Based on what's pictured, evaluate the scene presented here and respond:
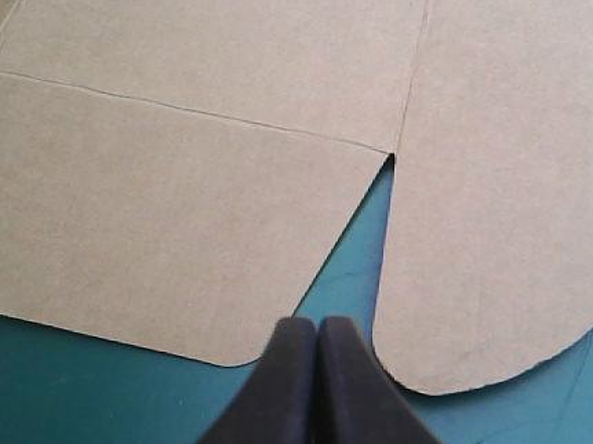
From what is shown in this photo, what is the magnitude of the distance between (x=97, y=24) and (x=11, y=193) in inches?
3.12

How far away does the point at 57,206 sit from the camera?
24.7 centimetres

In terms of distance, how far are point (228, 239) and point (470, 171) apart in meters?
0.09

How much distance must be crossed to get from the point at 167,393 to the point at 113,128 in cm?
10.1

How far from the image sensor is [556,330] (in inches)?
8.64

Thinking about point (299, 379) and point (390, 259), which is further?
point (390, 259)

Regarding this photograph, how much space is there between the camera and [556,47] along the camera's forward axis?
26.2cm

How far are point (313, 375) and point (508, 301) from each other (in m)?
0.14

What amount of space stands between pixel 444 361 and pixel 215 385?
0.07 meters

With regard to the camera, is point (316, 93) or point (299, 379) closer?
point (299, 379)

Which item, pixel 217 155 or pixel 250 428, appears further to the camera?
pixel 217 155

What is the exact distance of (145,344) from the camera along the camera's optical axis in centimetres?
22.7

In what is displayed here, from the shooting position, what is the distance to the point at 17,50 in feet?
0.91

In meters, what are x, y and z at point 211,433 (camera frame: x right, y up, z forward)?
(-0.010, -0.025, 0.083)

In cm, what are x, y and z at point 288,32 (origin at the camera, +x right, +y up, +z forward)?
(-0.3, 7.6, 26.9)

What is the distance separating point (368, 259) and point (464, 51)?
94 millimetres

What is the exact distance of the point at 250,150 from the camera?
25.0 cm

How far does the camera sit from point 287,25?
0.886 feet

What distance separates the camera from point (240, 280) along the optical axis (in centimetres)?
23.2

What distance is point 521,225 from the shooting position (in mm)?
231

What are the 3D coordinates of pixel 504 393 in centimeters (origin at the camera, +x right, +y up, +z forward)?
(6.5, -5.4, 21.8)
